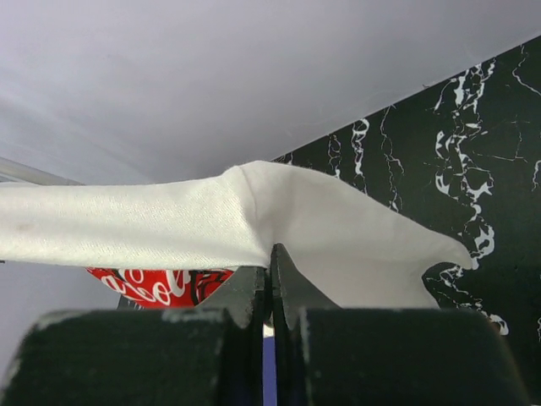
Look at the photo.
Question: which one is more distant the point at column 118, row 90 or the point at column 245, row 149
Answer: the point at column 245, row 149

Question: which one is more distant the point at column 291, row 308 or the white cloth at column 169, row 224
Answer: the white cloth at column 169, row 224

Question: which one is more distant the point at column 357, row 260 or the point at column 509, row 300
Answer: the point at column 509, row 300

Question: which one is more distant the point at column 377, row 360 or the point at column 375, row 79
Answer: the point at column 375, row 79

